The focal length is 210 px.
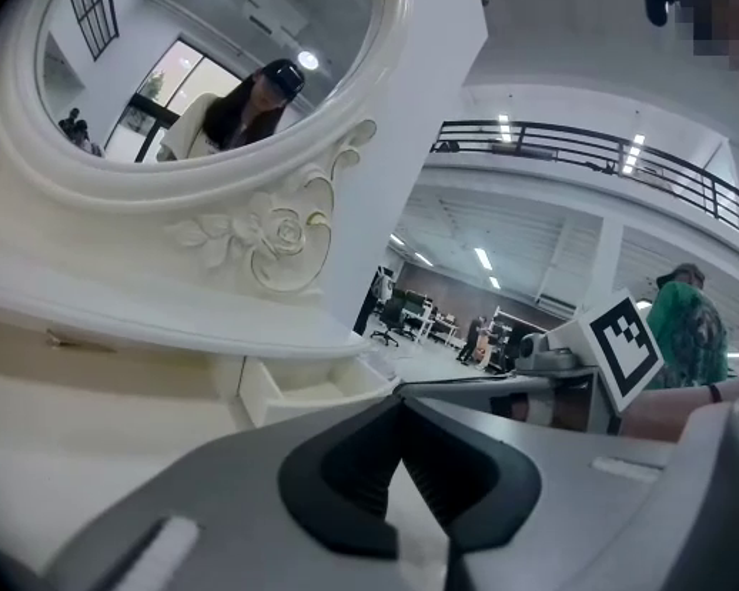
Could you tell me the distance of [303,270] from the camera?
0.334m

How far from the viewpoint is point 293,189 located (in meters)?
0.275

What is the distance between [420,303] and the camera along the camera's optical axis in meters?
5.049

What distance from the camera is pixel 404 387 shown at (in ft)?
0.469

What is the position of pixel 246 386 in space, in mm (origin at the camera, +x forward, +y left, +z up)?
(203, 129, -92)

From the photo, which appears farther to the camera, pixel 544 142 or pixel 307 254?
pixel 544 142

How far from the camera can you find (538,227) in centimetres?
238.5

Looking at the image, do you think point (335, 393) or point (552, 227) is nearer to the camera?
point (335, 393)

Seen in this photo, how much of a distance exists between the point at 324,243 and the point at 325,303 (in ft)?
0.418

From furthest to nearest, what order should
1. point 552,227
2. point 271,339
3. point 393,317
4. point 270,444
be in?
point 393,317, point 552,227, point 271,339, point 270,444

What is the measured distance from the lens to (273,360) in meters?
0.210

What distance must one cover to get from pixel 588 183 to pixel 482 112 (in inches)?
137.24

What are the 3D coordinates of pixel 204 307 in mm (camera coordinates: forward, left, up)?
(199, 170, -12)

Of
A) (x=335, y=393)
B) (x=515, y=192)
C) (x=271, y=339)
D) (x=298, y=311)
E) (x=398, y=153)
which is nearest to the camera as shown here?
(x=271, y=339)

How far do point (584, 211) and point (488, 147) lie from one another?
1604 mm

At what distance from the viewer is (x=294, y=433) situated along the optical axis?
0.070 m

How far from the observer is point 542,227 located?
7.628ft

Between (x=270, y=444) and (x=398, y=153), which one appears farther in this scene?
(x=398, y=153)

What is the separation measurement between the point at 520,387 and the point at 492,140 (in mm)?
3487

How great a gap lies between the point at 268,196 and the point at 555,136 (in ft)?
11.751

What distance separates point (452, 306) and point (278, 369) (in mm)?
5158

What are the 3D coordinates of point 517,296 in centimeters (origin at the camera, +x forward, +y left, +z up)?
(430.7, -342.2, -1.9)

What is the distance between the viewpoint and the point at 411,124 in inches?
15.91
